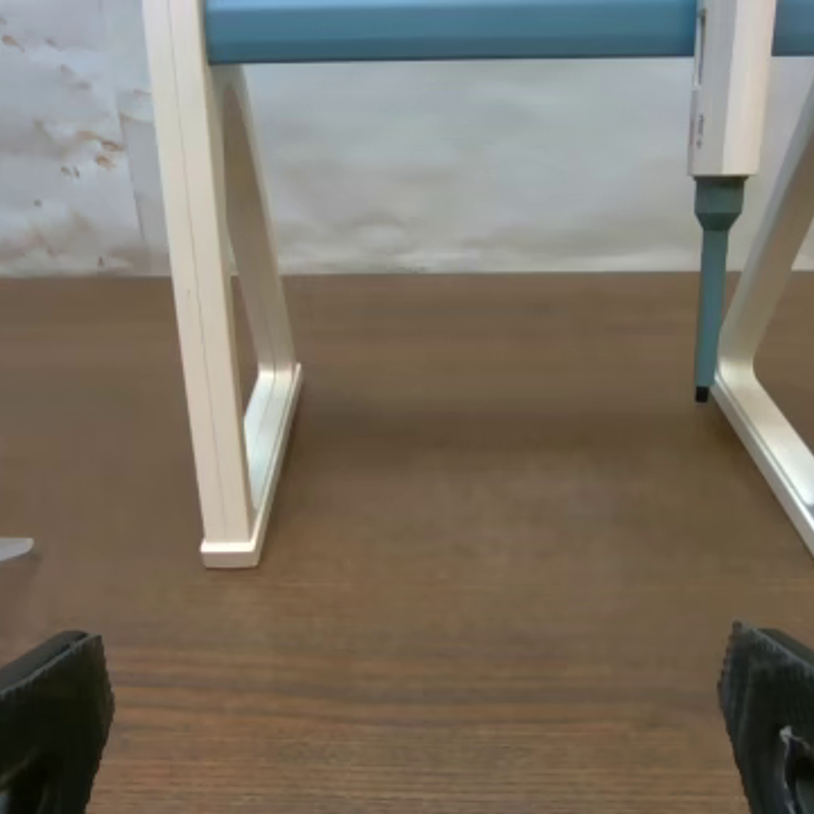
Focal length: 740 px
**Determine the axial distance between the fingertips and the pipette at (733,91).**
That'd be 0.21 m.

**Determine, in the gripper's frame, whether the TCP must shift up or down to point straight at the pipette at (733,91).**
Shift up.

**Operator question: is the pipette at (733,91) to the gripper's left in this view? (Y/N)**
N

